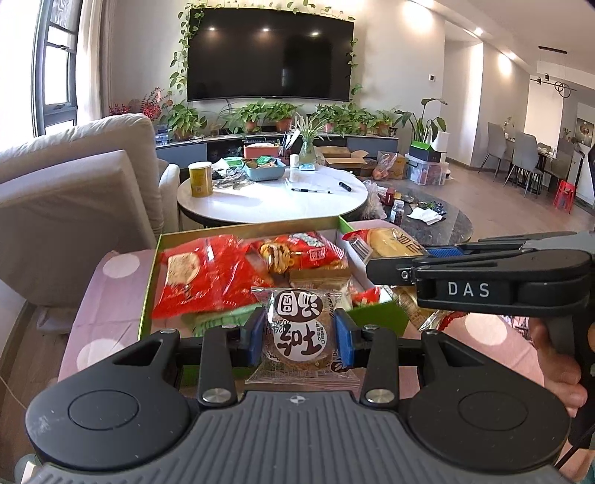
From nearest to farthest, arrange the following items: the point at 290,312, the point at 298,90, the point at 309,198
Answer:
the point at 290,312
the point at 309,198
the point at 298,90

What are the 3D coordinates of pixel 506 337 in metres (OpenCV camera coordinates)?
(0.281, 0.118, 0.283)

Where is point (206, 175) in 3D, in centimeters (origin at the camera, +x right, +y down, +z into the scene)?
(-31.7, -25.8, 91.8)

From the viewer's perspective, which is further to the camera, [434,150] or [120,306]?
[434,150]

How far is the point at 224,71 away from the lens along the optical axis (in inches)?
79.40

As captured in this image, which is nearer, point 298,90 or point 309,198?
point 309,198

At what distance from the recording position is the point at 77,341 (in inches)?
9.93

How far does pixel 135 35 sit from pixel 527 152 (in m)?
4.692

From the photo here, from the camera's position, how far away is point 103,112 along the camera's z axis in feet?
5.386

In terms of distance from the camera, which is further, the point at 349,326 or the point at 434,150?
the point at 434,150

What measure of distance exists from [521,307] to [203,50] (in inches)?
103.09

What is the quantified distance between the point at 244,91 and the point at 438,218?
2.022 meters

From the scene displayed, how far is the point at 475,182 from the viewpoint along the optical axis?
3.161 meters

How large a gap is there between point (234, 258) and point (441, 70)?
3804mm

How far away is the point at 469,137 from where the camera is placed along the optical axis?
3.436 m

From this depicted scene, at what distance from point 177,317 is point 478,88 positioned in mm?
4627

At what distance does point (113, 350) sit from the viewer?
25.6cm

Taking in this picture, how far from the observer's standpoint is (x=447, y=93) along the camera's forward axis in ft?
10.064

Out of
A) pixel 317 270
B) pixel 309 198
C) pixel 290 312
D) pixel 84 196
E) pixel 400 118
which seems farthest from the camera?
pixel 400 118

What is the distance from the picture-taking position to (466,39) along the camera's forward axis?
263.6 cm

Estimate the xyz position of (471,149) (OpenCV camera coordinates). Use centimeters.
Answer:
(270.2, -154.7, 351.6)

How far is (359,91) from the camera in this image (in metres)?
2.539

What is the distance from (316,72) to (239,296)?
8.739ft
